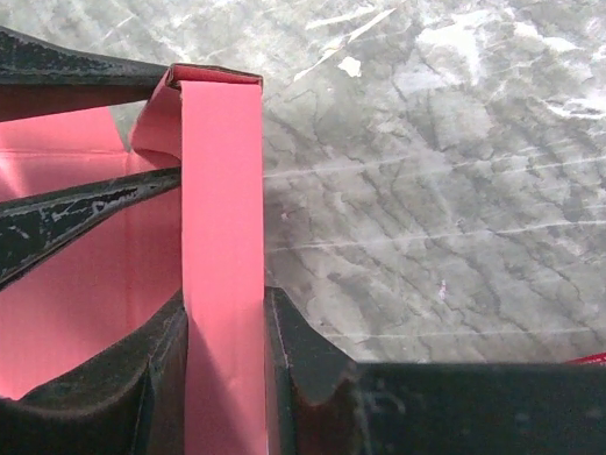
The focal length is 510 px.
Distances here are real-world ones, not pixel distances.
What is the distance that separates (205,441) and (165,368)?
4.1cm

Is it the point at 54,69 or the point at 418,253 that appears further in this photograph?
the point at 418,253

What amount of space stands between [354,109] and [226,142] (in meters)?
0.075

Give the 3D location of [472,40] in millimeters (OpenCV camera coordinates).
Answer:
(56, -62, 174)

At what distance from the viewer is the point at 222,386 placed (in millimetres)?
120

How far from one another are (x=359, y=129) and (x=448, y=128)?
30mm

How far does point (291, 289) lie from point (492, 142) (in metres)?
0.089

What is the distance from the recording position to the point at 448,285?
0.597ft

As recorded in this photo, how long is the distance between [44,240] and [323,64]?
0.400 ft

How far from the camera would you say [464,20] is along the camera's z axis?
0.174 metres

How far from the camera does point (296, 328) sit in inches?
4.12

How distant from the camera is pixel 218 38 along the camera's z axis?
0.201 m

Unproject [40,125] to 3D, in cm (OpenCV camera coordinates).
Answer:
(-10.2, -4.0, 18.7)

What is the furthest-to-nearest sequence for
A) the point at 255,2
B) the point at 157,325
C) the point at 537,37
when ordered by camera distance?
the point at 255,2
the point at 537,37
the point at 157,325

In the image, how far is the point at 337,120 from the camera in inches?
7.46

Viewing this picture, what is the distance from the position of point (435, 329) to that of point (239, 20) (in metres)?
0.139

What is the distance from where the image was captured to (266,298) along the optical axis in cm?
12.8

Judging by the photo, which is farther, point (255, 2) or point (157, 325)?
point (255, 2)

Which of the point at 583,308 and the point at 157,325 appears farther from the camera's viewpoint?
the point at 583,308

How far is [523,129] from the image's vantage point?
0.172m

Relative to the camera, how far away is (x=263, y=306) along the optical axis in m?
0.123

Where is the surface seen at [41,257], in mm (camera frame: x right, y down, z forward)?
(-60, 7, 110)

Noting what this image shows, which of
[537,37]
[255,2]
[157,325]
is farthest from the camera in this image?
[255,2]
